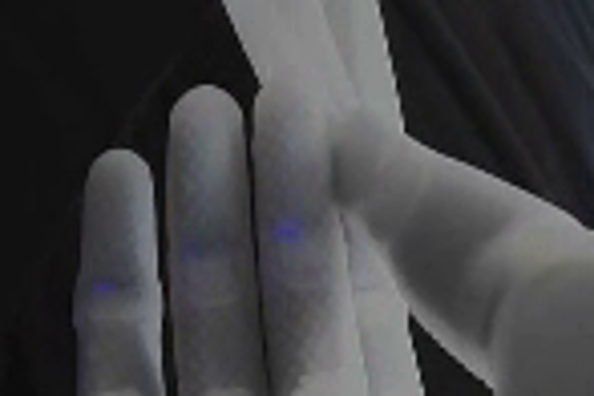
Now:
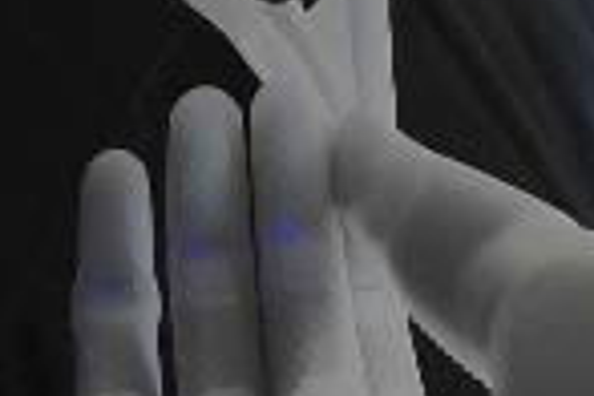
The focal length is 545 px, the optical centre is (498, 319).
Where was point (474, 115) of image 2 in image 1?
[466, 144]
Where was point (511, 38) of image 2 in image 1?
[505, 66]
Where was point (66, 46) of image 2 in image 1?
[55, 71]
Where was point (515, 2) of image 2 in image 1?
[510, 29]
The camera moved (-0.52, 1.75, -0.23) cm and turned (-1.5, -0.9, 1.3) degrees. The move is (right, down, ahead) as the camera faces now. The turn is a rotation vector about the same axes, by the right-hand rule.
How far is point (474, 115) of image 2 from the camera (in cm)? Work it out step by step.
Same point in image 1: (466, 144)
Lens distortion: too large to triangulate
Estimated depth: about 86.6 cm
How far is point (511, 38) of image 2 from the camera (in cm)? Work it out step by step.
Same point in image 1: (505, 66)
Lens distortion: too large to triangulate
Estimated depth: about 101.7 cm
